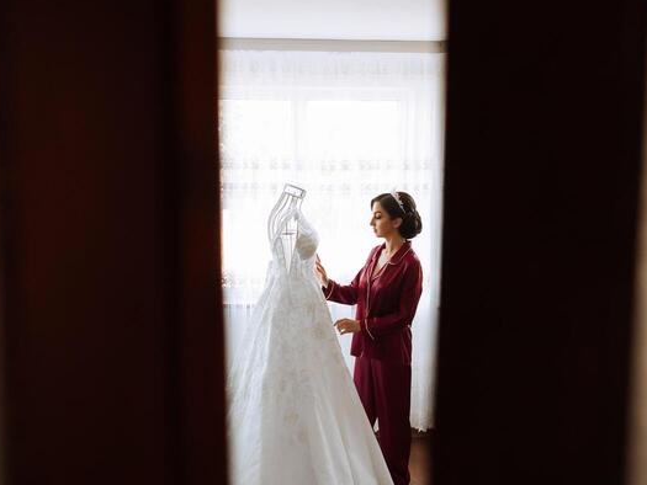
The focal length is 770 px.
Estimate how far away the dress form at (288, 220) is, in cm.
352.7
